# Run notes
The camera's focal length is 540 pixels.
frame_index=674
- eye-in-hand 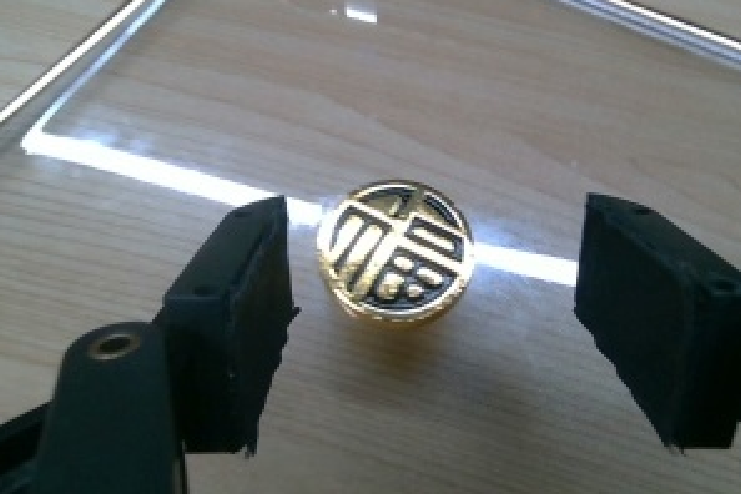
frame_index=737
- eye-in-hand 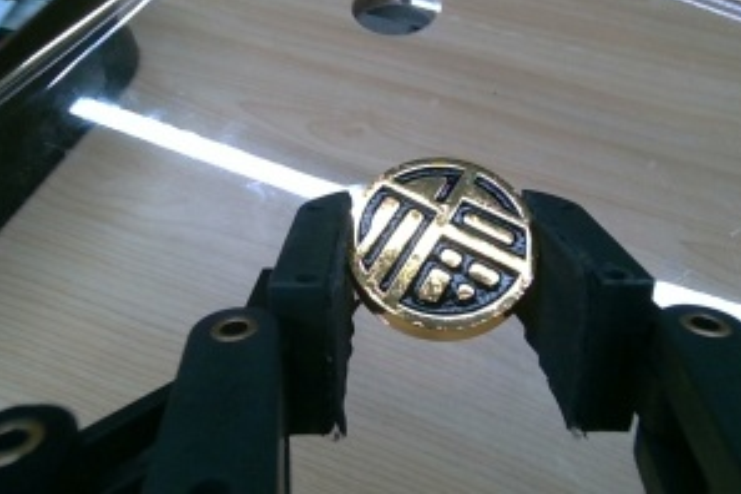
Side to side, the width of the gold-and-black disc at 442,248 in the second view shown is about 29 mm.
